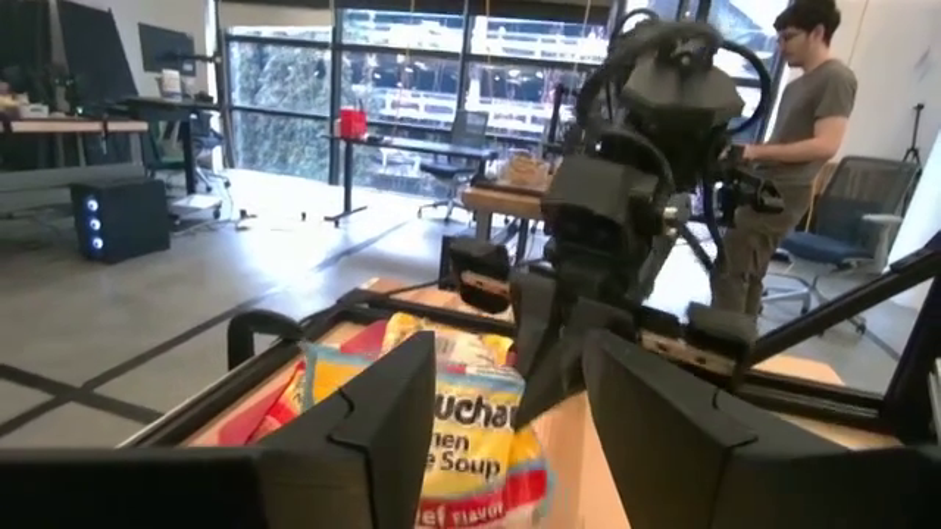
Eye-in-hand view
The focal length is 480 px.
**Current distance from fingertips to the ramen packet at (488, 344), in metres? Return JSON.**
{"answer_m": 0.400}

